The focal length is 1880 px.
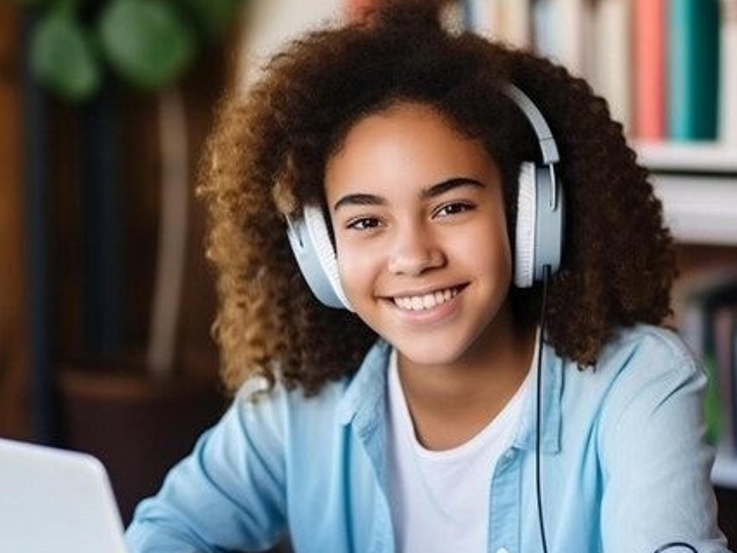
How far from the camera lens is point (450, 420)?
1.62 m

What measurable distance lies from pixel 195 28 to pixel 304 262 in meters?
1.94

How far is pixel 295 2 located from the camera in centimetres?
338

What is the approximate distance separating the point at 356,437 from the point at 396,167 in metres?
0.28

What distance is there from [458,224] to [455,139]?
7 centimetres

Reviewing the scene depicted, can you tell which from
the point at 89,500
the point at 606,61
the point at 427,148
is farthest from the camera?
the point at 606,61

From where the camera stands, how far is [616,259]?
1541 millimetres

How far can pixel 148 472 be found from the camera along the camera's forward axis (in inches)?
131

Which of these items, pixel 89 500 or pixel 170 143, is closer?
pixel 89 500

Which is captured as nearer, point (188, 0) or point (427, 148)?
point (427, 148)

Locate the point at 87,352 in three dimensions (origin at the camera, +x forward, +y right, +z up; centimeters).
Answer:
(379, -56, -15)

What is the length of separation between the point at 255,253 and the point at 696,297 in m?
1.40

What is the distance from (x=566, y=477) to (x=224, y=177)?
385mm

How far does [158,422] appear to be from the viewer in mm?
3335

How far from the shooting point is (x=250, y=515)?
1.68 metres

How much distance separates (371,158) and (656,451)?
320 millimetres

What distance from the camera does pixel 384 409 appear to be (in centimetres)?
164

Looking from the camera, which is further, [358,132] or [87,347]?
[87,347]

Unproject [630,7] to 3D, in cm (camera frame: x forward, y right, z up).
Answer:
(287, 40, 41)

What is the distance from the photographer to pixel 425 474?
1618 millimetres

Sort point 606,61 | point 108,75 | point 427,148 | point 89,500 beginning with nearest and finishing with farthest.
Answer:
point 89,500 → point 427,148 → point 606,61 → point 108,75

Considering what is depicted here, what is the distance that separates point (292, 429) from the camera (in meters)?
1.67

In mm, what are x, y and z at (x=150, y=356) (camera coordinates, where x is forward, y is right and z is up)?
(3651, -422, -154)
